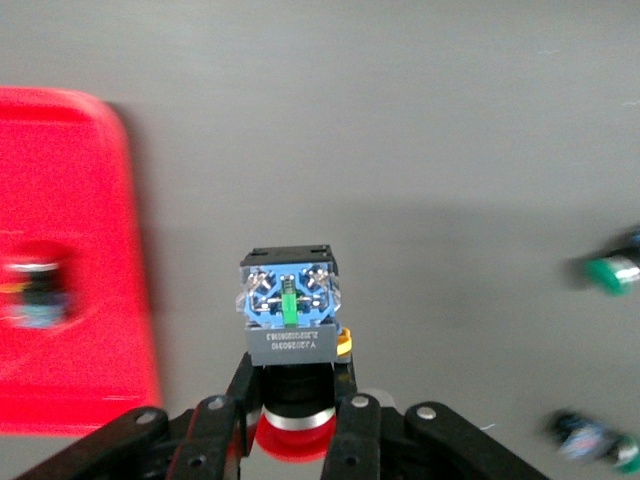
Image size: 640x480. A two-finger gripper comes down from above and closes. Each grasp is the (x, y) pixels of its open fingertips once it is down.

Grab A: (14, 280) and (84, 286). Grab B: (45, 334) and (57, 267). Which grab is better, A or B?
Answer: A

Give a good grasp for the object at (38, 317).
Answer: [[8, 275], [91, 291]]

